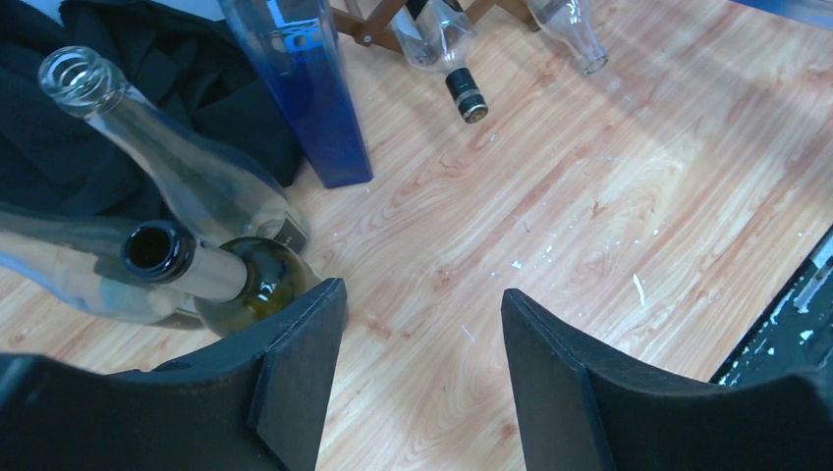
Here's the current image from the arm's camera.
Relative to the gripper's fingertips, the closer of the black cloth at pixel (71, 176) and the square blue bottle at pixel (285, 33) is the square blue bottle.
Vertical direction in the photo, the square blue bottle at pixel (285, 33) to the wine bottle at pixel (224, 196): down.
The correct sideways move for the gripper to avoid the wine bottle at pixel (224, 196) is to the right.
